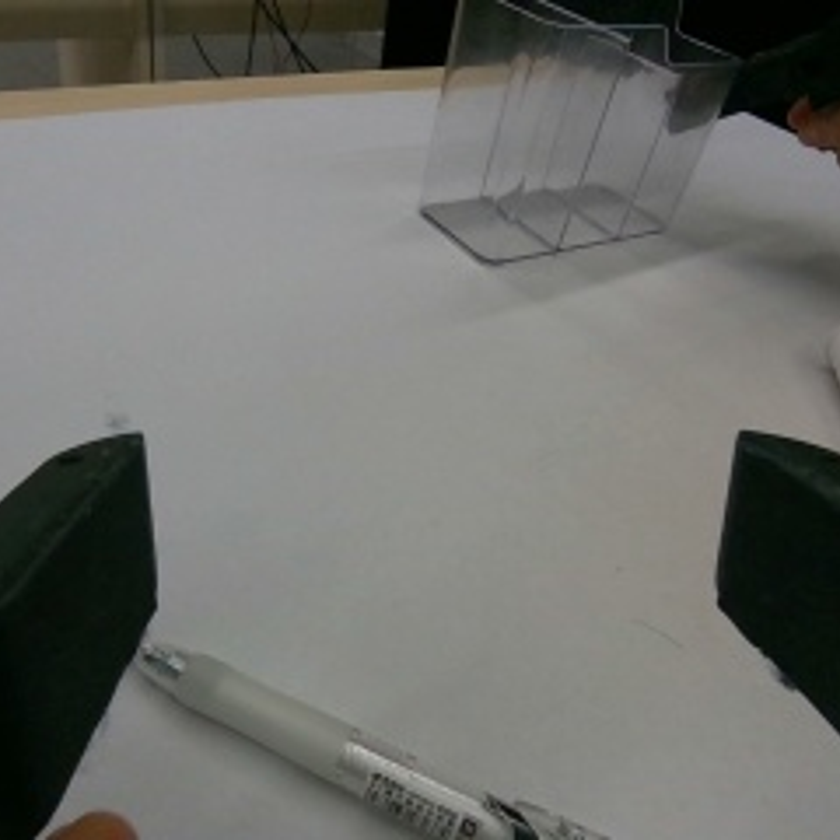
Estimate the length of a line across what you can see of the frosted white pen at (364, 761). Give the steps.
Real span ~ 1.1 cm
Endpoints: (351, 791), (374, 740)
Span in pixels = sqrt((374 - 351)**2 + (791 - 740)**2) = 56 px
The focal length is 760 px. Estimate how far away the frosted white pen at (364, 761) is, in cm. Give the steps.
Depth = focal length * real span / span in pixels = 760 * 1.1 / 56 = 14.9 cm
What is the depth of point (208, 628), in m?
0.183
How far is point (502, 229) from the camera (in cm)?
33.2
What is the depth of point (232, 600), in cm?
19.0
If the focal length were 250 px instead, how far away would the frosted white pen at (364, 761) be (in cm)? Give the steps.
Depth = focal length * real span / span in pixels = 250 * 1.1 / 56 = 4.9 cm
